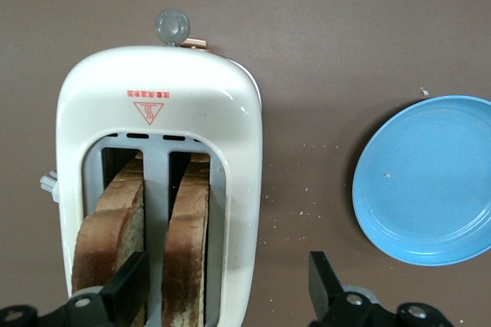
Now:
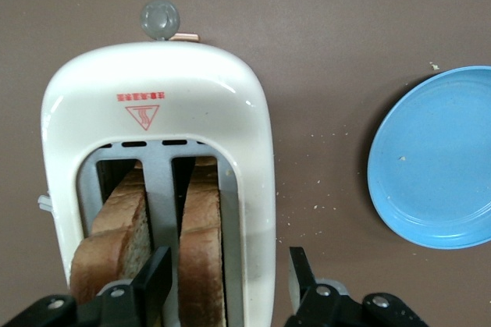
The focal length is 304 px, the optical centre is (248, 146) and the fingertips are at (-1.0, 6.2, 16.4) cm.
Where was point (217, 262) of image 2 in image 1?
[199, 245]
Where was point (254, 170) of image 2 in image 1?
[243, 170]
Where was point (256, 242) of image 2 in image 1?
[238, 235]
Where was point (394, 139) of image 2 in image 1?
[381, 156]
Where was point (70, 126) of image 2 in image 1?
[83, 114]
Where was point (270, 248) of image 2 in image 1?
[251, 243]
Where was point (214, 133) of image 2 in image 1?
[209, 133]
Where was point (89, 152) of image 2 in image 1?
[97, 139]
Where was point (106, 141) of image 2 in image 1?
[113, 131]
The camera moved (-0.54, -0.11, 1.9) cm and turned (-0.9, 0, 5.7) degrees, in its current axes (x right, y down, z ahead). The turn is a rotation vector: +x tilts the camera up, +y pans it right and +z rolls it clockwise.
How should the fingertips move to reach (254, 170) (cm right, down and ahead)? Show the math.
Same point in image 1: (243, 170)
Lens distortion: small
Without the rotation = (243, 170) rotated by (0.9, 0, -5.7) degrees = (245, 166)
Shift in x = 245 - 254 = -9 px, too small to triangulate
Depth by eye ≈ 16.8 cm
Right of the camera = (x - centre x) * depth / focal length = (254 - 248) * 16.8 / 304 = 0.3 cm
Down from the camera = (y - centre y) * depth / focal length = (170 - 146) * 16.8 / 304 = 1.3 cm
From the fingertips = (right, down, depth) - fingertips = (0.3, 1.3, 16.8) - (-1.0, 6.2, 16.4) = (1.3, -4.9, 0.4) cm
Between the fingers? no
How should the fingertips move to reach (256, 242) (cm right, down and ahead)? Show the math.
Same point in image 1: (238, 235)
Lens distortion: small, but the parallax is too slight for a reliable depth
Depth by eye ≈ 17.7 cm
Right of the camera = (x - centre x) * depth / focal length = (256 - 248) * 17.7 / 304 = 0.5 cm
Down from the camera = (y - centre y) * depth / focal length = (242 - 146) * 17.7 / 304 = 5.6 cm
From the fingertips = (right, down, depth) - fingertips = (0.5, 5.6, 17.7) - (-1.0, 6.2, 16.4) = (1.5, -0.6, 1.3) cm
Between the fingers? maybe
